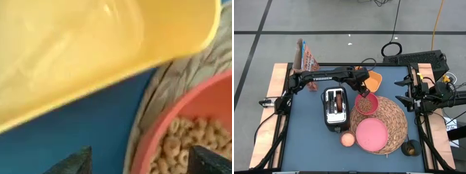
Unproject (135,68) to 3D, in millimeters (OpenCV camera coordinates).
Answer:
(12, -11, 164)

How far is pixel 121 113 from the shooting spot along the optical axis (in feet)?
0.693

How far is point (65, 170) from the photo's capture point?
0.078 meters

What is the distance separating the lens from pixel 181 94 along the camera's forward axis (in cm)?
21.4

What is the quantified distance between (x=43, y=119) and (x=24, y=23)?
0.227 ft

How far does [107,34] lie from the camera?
0.695 feet

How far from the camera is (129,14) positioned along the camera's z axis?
216 mm

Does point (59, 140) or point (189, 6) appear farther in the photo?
point (59, 140)

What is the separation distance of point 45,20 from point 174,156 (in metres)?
0.132

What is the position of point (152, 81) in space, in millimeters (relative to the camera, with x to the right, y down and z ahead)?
(29, -4, 215)

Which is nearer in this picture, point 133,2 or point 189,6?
point 189,6

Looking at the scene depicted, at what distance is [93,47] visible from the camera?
0.684 ft

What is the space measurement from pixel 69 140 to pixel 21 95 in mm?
47

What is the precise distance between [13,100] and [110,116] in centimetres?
7.1

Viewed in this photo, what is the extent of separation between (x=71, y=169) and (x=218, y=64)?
0.602ft

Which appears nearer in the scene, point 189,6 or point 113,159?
point 189,6

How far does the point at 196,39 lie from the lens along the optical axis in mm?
153

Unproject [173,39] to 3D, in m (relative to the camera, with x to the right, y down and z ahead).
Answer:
(0.037, -0.030, 0.175)

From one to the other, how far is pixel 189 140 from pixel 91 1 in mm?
125

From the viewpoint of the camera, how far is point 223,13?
234 millimetres

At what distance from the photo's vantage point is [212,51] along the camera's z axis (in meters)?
0.227
